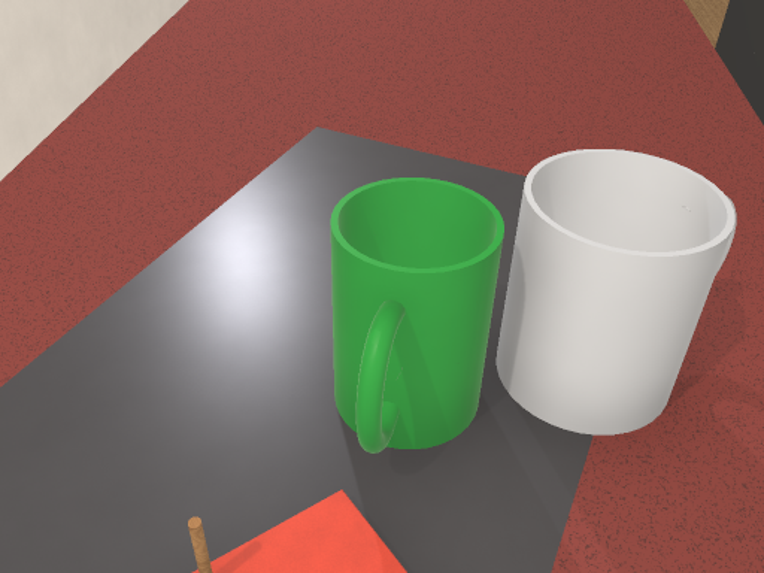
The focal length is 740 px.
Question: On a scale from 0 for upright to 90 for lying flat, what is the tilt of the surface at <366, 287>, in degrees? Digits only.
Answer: 0

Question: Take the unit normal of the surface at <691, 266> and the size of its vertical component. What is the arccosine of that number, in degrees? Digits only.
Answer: 90

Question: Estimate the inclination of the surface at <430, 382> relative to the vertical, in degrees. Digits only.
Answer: 0

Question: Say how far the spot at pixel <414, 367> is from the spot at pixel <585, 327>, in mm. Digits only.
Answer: 75

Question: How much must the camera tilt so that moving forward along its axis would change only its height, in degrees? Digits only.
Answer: 52

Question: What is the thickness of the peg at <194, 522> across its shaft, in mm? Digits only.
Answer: 5

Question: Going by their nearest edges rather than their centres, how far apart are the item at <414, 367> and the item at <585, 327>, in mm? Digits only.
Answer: 13

